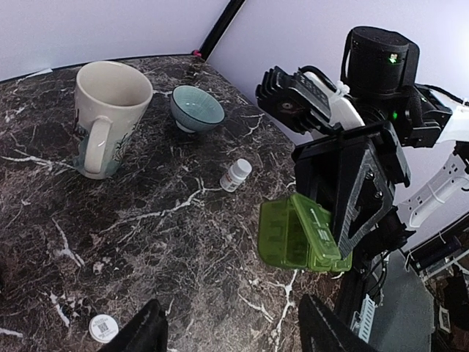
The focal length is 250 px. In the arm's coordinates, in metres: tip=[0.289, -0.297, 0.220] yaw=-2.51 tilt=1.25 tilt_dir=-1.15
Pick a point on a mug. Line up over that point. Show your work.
Mug: pixel (113, 92)
Spot straight below the gripper: (133, 341)
Gap right in the image ~ -0.116 m
Gap up in the image ~ 0.258 m
Image right, in the arm's axes = (cos(yaw), sin(yaw)) = (cos(-2.51), sin(-2.51)) = (-0.807, -0.590)
Image up, in the arm's axes = (-sin(yaw), cos(yaw)) = (0.590, -0.807)
Move = gap right * image right + gap up * image up = -0.116 * (-0.807, -0.590) + 0.258 * (0.590, -0.807) = (0.246, -0.140) m
Target = tip + move = (0.289, -0.297) + (0.246, -0.140) = (0.535, -0.437) m
Length of the move = sqrt(0.246**2 + (-0.140)**2) = 0.283 m
Lined up before moving (within 0.02 m)? 0.283 >= 0.02, so no
